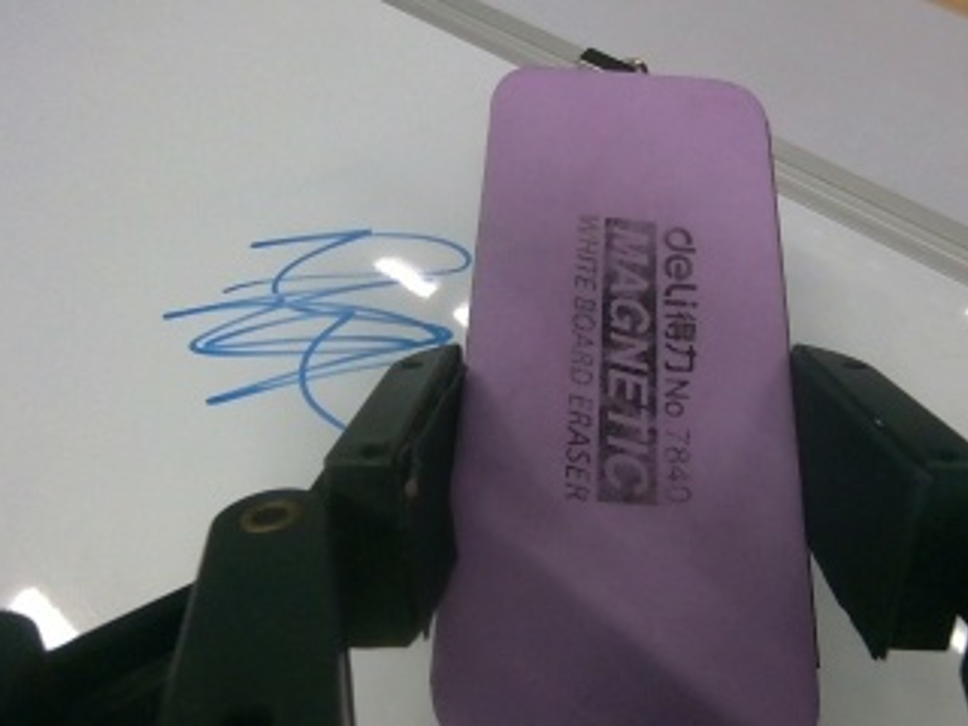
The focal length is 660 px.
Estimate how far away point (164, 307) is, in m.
0.172
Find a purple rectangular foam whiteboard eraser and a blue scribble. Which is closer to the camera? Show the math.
Purple rectangular foam whiteboard eraser: at (627, 612), depth ≈ 8.0 cm
Blue scribble: at (304, 319), depth ≈ 17.0 cm
Depths: 8.0 < 17.0
Answer: purple rectangular foam whiteboard eraser
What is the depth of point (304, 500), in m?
0.067
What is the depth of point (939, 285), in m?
0.173
